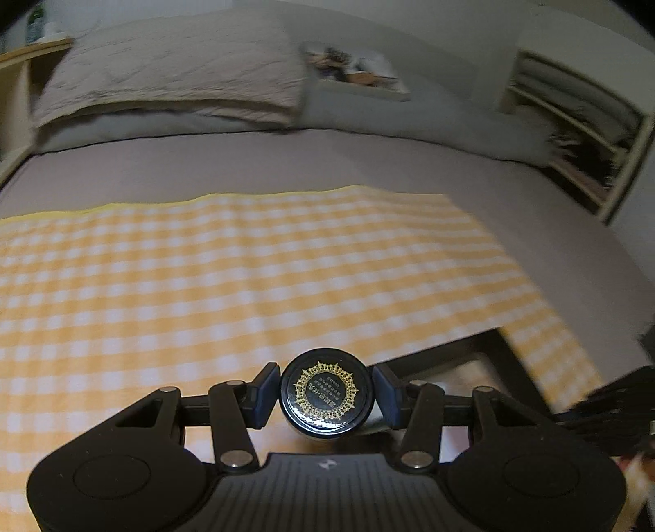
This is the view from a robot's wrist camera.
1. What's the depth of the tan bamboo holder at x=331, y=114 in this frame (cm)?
I can't spot any tan bamboo holder.
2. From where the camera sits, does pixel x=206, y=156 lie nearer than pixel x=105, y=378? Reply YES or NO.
NO
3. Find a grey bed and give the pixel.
x=287, y=164
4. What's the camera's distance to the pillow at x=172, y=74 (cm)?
Roughly 48.7 cm.
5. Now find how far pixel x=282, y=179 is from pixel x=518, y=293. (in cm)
Around 47.3 cm, point to point.
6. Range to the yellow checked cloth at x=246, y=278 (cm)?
Roughly 35.3 cm.
